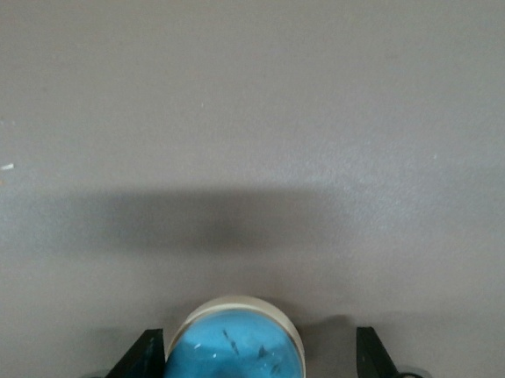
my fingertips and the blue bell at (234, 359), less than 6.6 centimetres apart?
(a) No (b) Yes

b

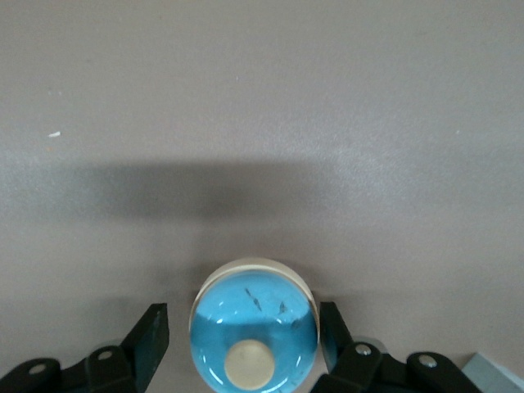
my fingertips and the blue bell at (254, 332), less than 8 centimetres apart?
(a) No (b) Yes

b

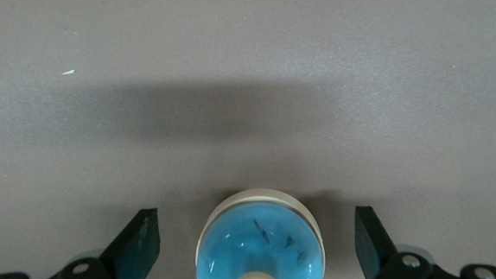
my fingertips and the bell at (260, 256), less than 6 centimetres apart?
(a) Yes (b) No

a

